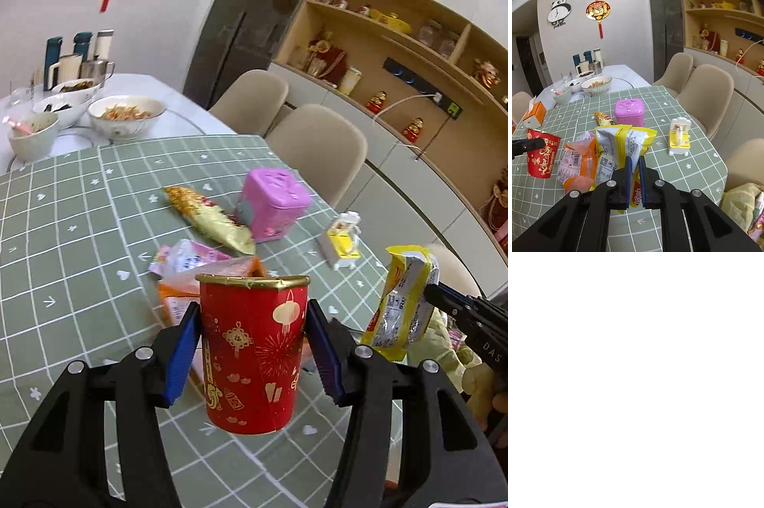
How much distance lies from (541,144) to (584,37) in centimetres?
193.8

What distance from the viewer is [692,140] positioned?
13.21 inches

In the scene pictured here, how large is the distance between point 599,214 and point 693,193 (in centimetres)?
6.0

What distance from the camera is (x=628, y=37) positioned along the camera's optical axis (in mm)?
1531

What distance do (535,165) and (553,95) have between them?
55.3cm

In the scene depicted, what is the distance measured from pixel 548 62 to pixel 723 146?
8.452 feet

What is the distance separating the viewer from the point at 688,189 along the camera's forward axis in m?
0.228

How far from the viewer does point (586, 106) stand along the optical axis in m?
0.511

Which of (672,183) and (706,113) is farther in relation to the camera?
(706,113)

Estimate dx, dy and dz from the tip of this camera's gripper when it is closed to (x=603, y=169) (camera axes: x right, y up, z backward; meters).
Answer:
(-0.041, -0.015, -0.015)

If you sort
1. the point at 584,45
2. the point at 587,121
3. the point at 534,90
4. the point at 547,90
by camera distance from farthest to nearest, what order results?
the point at 534,90
the point at 584,45
the point at 547,90
the point at 587,121

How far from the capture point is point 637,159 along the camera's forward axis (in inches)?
4.55

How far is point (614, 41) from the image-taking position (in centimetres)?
151.9

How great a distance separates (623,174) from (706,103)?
0.865 metres

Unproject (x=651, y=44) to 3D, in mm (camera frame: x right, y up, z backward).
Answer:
(242, 1396, -1687)

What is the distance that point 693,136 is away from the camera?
0.346 m

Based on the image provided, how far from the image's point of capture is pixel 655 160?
296mm

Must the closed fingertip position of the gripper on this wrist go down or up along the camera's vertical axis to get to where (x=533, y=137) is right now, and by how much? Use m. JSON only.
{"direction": "up", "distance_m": 0.024}

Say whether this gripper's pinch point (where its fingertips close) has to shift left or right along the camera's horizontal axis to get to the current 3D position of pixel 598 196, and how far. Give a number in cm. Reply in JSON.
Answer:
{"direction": "left", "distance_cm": 2.1}

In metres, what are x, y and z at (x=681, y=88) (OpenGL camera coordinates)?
(0.436, 0.380, -1.103)

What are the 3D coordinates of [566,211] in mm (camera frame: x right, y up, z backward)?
(-39, -47, -44)

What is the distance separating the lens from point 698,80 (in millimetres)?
784

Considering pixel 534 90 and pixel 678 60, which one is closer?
pixel 678 60

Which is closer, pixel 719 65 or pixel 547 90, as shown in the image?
pixel 719 65

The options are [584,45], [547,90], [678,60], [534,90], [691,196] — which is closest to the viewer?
[691,196]

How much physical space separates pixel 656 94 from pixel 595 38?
65.05 inches

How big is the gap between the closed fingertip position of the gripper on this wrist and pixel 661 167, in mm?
174
